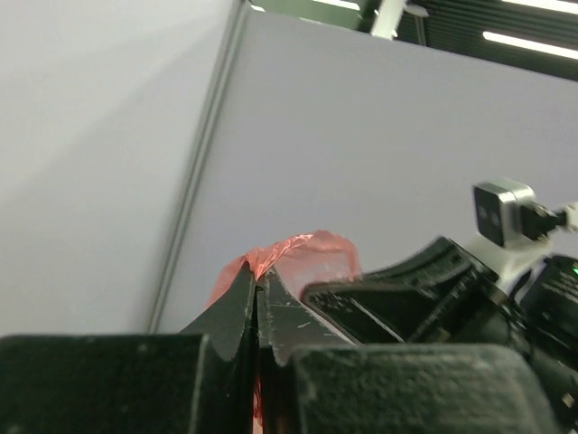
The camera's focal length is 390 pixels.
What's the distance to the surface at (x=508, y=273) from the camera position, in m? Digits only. 0.283
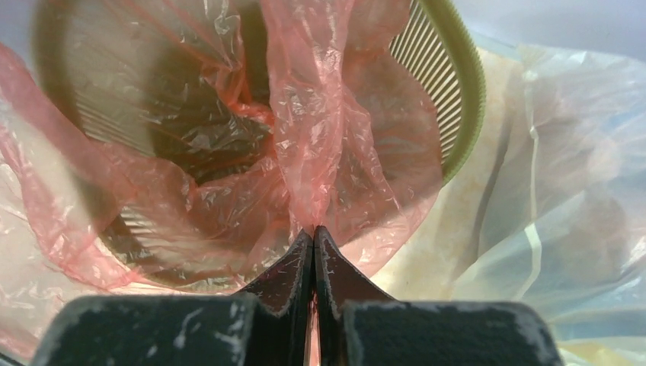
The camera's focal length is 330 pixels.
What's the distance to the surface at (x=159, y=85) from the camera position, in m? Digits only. 0.264
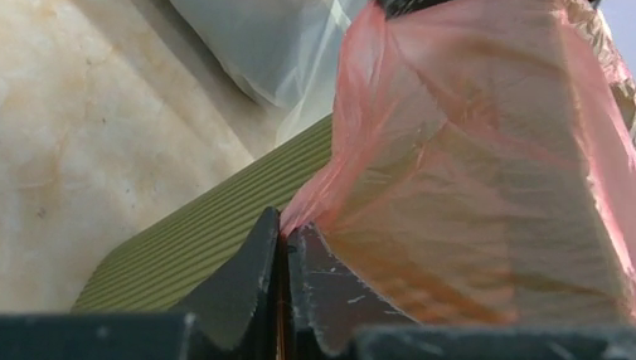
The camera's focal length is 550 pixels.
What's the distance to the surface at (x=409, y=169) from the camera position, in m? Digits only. 0.148
